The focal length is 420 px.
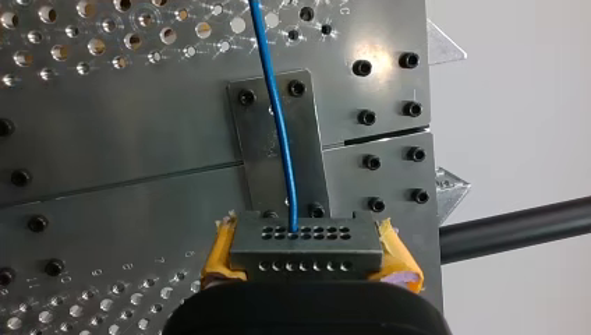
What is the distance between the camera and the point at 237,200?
0.271 meters

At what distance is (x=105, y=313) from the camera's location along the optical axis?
282mm

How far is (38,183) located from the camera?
0.252 metres

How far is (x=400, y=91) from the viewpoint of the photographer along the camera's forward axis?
264 mm

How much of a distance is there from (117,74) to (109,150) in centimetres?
4.5

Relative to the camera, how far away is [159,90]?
0.246 metres

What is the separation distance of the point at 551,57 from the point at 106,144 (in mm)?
304

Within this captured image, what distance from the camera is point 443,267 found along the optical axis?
1.113ft

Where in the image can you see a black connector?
(307, 243)

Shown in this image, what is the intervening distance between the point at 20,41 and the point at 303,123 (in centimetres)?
16.2

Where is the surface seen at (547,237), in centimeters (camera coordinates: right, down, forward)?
(20.2, 4.7, 34.1)

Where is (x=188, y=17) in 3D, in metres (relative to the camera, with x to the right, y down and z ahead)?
(-0.061, -0.091, 0.236)

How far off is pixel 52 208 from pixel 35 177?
21mm

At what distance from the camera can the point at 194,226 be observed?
0.272 meters

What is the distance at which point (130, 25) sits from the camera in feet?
0.768

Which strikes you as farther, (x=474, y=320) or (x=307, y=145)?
(x=474, y=320)

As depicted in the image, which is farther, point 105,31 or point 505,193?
point 505,193

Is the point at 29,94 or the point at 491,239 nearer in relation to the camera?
the point at 29,94
